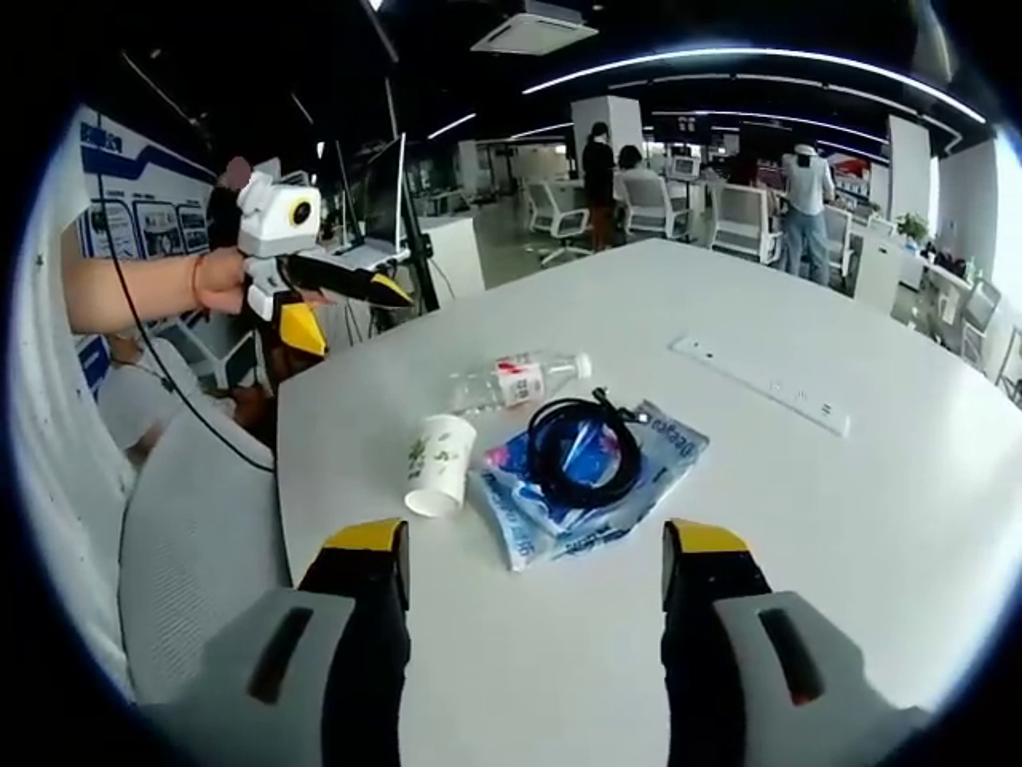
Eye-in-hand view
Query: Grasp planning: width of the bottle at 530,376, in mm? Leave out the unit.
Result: 58
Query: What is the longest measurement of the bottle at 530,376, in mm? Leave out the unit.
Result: 175
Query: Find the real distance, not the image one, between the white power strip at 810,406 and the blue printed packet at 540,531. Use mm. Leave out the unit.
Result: 375
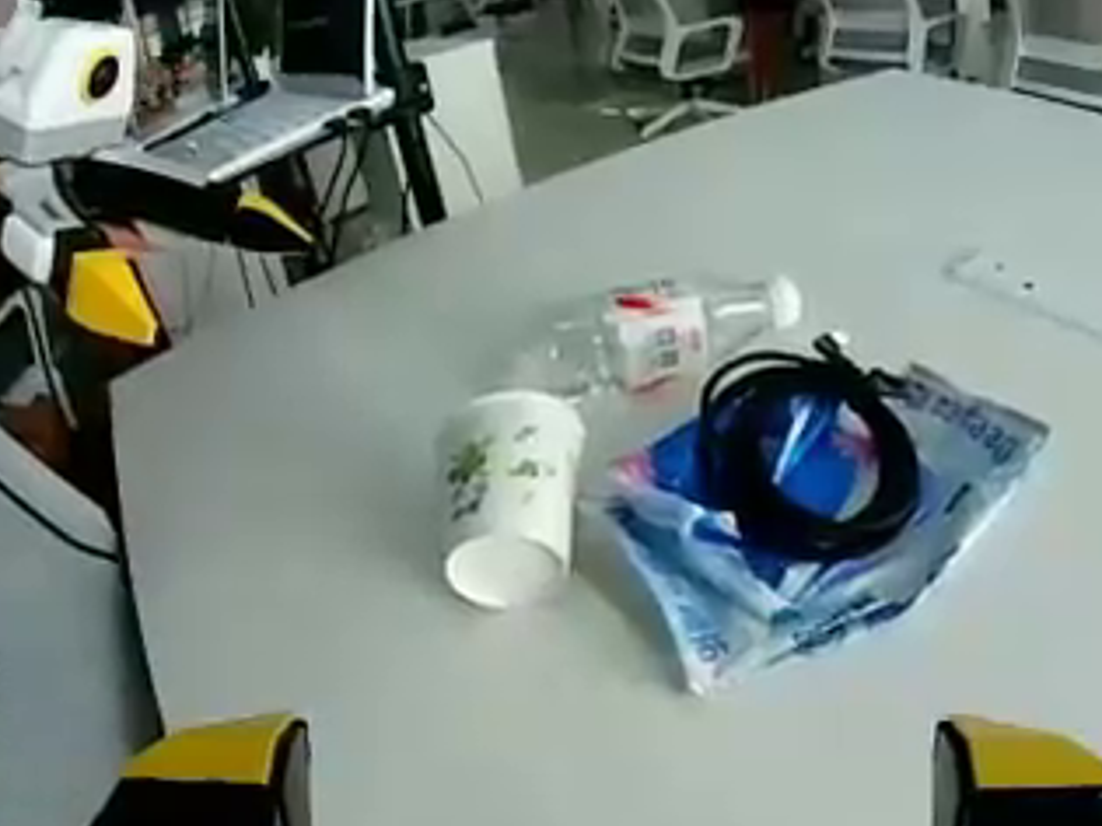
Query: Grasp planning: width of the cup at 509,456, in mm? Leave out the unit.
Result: 56
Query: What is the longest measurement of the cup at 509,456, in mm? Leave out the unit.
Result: 97
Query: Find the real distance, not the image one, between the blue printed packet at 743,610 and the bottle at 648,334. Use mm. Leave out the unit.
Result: 181
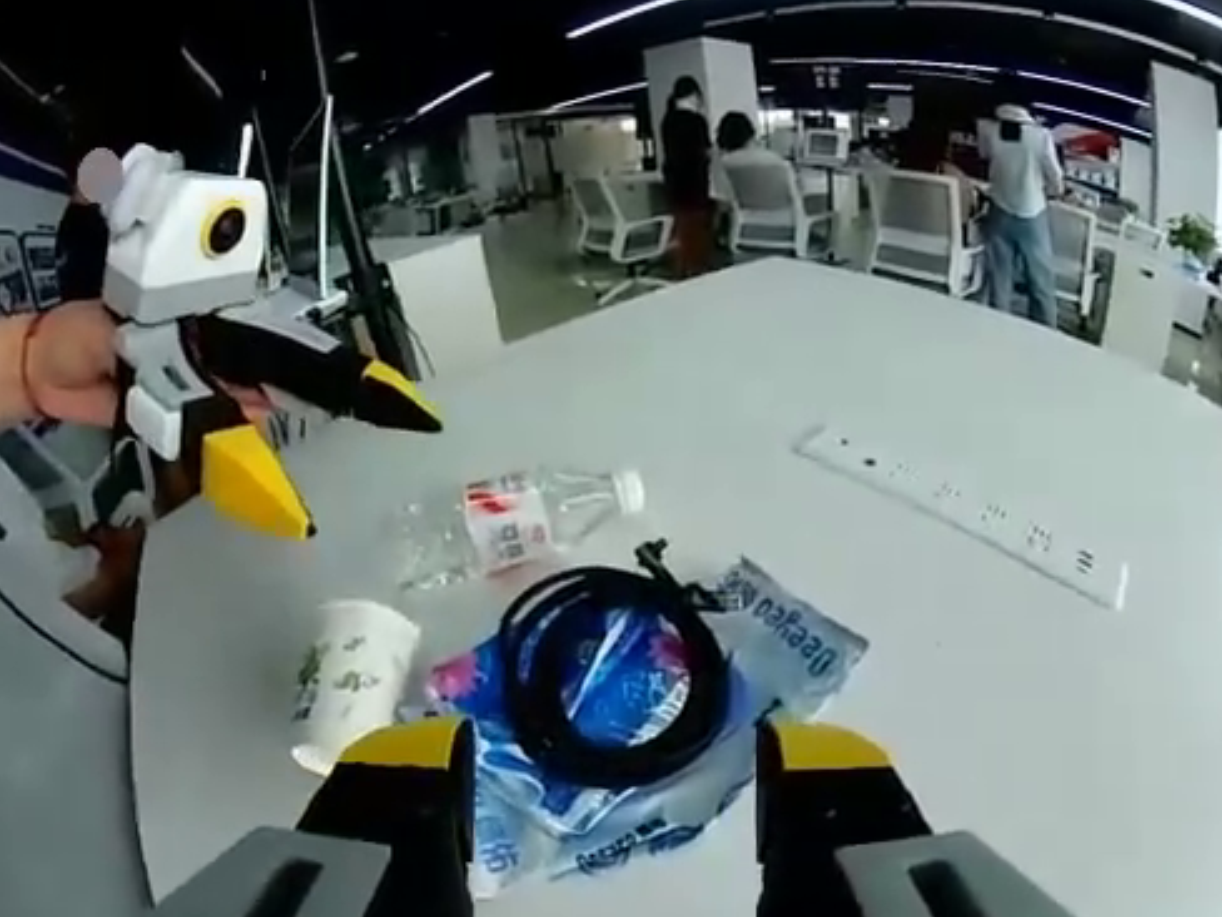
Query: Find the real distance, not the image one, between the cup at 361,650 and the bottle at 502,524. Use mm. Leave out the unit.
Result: 119
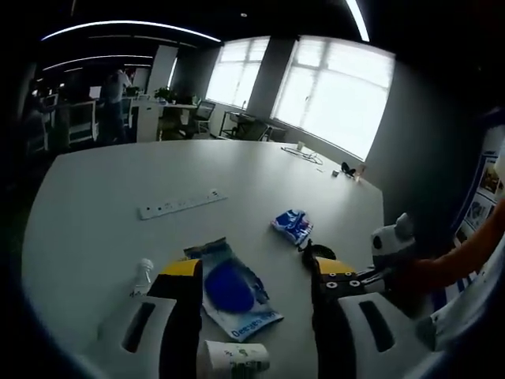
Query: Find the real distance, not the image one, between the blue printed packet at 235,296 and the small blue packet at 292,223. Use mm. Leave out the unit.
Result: 293
